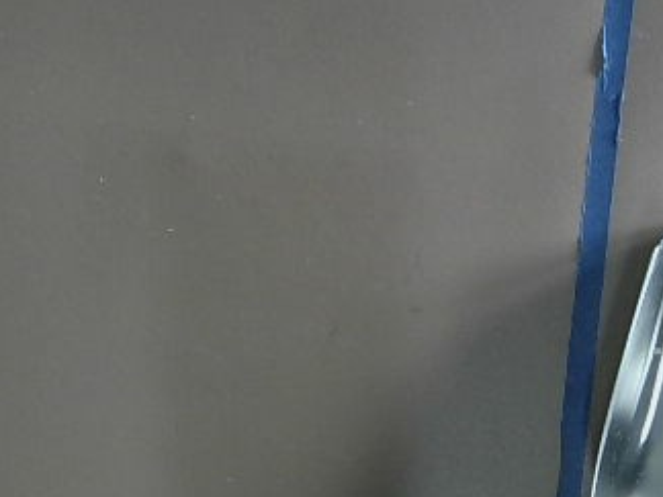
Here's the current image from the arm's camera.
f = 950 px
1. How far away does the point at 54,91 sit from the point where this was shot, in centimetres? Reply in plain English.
The point at 54,91 sits 36.9 centimetres from the camera.
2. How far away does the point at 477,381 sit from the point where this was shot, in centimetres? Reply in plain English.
The point at 477,381 sits 35.2 centimetres from the camera.
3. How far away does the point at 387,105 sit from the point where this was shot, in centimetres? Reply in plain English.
The point at 387,105 sits 34.7 centimetres from the camera.
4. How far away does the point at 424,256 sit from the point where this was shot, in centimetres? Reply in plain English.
The point at 424,256 sits 35.1 centimetres from the camera.
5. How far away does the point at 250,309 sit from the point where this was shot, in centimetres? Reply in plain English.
The point at 250,309 sits 36.4 centimetres from the camera.
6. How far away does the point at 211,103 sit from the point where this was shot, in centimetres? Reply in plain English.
The point at 211,103 sits 35.9 centimetres from the camera.
